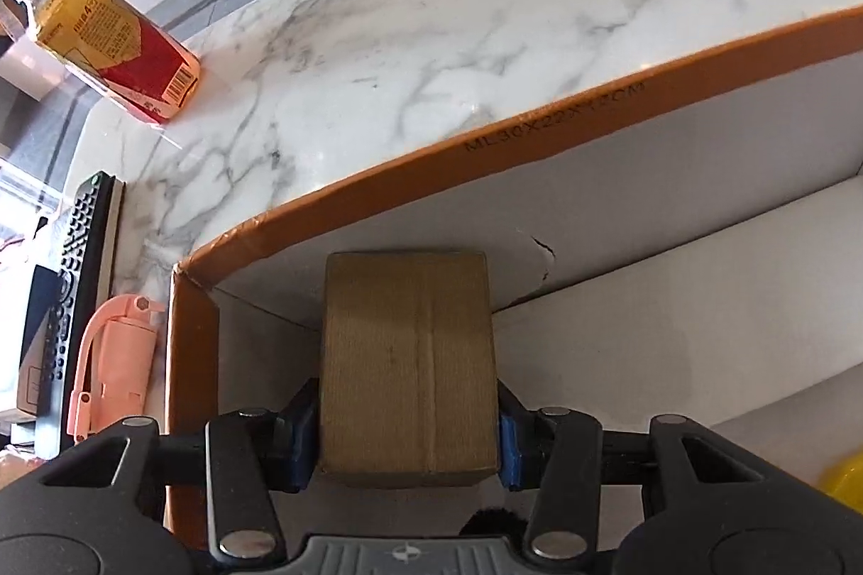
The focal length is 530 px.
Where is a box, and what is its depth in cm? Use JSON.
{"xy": [409, 405], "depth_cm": 11.9}
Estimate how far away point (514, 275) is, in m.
0.159
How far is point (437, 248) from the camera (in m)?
0.135
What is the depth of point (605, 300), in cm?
18.9
